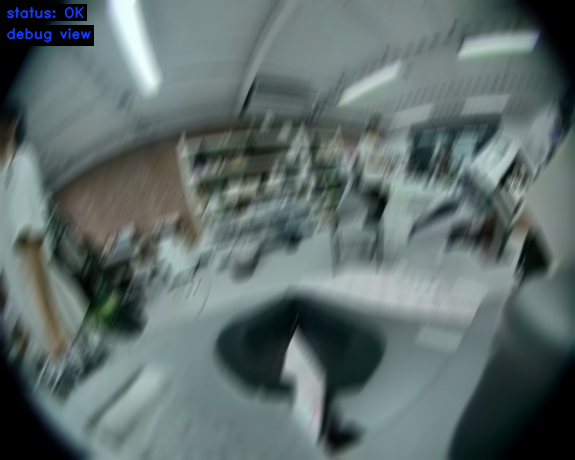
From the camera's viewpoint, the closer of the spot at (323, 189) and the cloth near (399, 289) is the cloth near (399, 289).
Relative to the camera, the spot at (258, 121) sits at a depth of 2.40 metres.
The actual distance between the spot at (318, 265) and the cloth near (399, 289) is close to 1.49 metres.
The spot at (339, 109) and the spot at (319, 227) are 3.34 metres apart.
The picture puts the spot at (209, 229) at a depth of 1.88 metres.
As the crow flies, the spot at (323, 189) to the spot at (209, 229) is 2.27 metres.
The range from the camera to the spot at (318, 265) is 1.71 metres.
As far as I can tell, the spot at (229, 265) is 2.13 metres from the camera.
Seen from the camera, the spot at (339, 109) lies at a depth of 2.87 metres.
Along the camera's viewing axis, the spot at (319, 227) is 2.78 metres out.
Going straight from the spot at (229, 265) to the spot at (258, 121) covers 2.87 metres.
